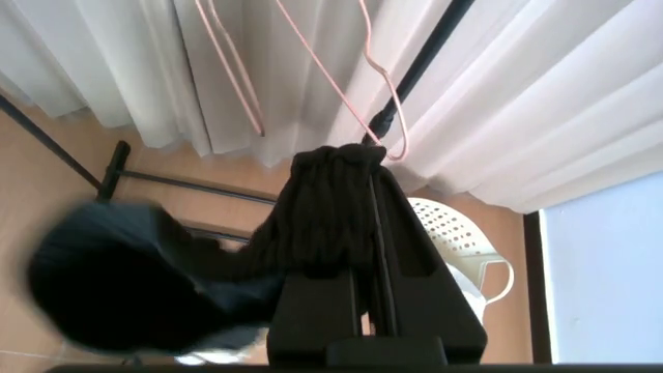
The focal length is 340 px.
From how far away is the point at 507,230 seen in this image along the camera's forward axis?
1530mm

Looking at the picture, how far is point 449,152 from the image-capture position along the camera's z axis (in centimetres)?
109.9

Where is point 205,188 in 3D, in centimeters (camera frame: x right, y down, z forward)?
(-47.8, 0.8, 129.0)

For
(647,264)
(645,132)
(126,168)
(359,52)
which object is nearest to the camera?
(359,52)

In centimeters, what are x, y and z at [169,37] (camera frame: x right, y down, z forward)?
(-35.3, -32.4, 73.4)

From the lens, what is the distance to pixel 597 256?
117.9 centimetres

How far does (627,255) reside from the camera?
1.08 metres

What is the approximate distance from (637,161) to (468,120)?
54.6 cm

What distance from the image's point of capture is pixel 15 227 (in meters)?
1.11

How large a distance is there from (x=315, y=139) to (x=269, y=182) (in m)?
0.32

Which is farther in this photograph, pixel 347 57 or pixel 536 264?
pixel 536 264

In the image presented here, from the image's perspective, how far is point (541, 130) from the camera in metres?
0.93

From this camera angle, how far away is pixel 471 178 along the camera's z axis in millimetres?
1318

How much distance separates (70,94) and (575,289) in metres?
1.94

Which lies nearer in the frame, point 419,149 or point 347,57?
point 347,57

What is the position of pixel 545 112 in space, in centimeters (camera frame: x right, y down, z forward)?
(55.2, -18.9, 86.3)

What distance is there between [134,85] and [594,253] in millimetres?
1604

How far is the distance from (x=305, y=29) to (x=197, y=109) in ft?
1.45

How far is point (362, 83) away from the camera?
839 mm

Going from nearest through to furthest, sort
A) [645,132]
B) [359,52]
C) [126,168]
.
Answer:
1. [359,52]
2. [645,132]
3. [126,168]

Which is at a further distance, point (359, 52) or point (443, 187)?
point (443, 187)

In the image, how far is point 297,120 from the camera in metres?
1.14

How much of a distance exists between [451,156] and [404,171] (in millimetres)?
231
